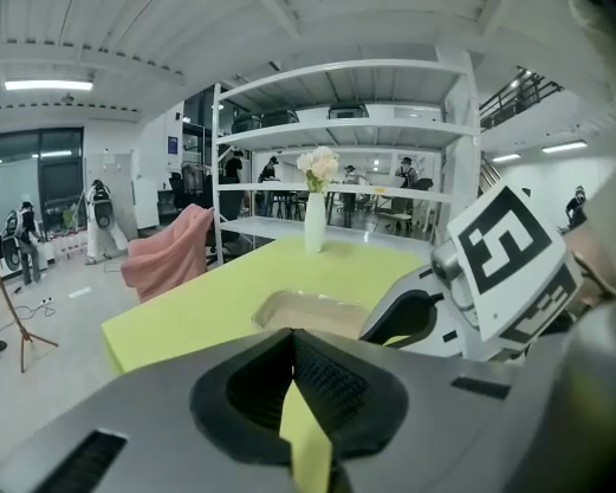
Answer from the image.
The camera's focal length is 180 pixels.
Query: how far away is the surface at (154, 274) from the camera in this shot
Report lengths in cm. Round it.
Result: 89 cm, roughly.
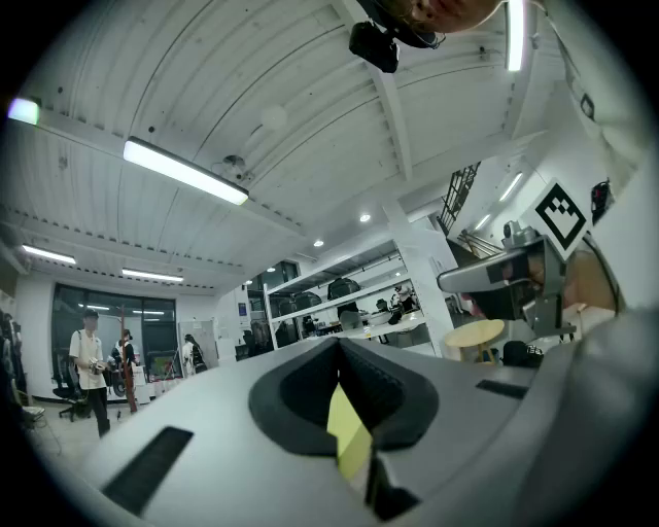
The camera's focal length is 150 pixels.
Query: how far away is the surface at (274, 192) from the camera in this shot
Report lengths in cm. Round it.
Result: 184 cm, roughly.
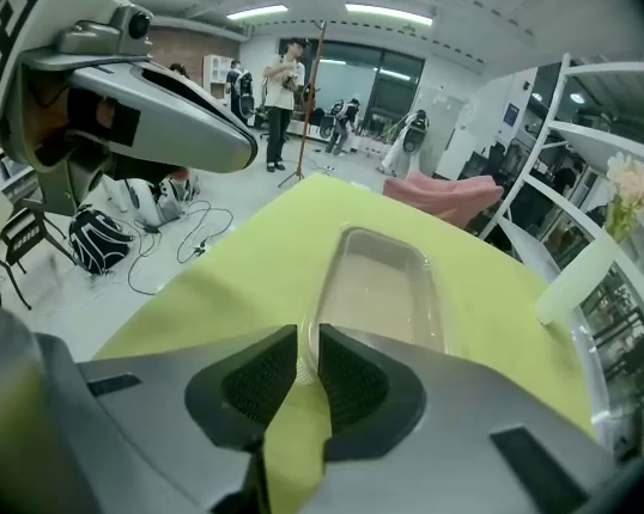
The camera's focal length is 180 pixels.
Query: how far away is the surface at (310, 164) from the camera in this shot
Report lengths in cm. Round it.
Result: 269 cm, roughly.
